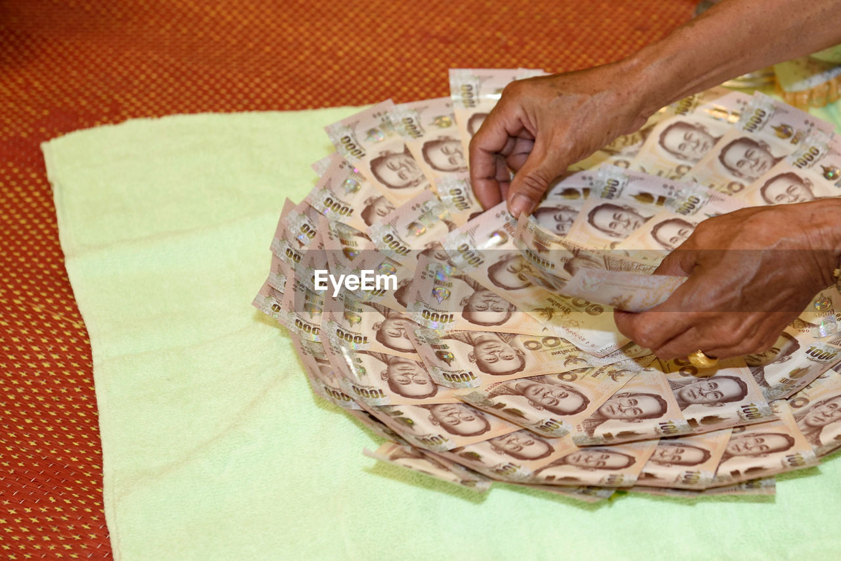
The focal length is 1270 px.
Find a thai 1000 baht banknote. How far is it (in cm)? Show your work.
Pixel: (501, 357)
Endpoints: (419, 353), (648, 353)
Size in the image = 648 − 419 = 229 px
True size ≈ 15.5 cm
Depth = focal length × true size / size in the image = 1270 × 15.5 / 229 = 86.0 cm
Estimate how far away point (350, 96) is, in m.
1.125
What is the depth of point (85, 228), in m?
0.983
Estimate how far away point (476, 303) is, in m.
0.898
